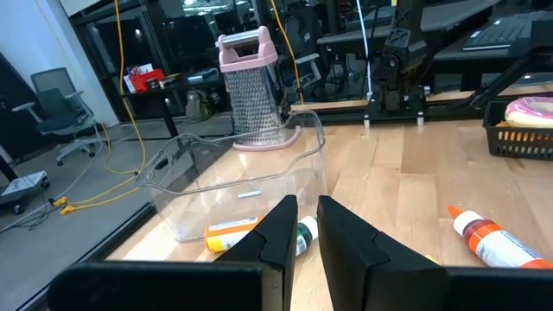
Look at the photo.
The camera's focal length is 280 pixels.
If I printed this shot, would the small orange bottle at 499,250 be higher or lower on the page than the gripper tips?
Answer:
lower
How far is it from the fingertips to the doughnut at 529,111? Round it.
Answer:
43 cm
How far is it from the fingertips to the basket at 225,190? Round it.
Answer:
25 cm
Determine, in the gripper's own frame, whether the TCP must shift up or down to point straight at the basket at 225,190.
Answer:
down
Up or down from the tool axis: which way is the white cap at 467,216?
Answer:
down
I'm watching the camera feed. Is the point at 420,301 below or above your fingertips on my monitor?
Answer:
below
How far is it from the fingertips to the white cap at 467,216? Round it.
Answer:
26 cm
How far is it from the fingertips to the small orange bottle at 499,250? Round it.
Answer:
24 cm
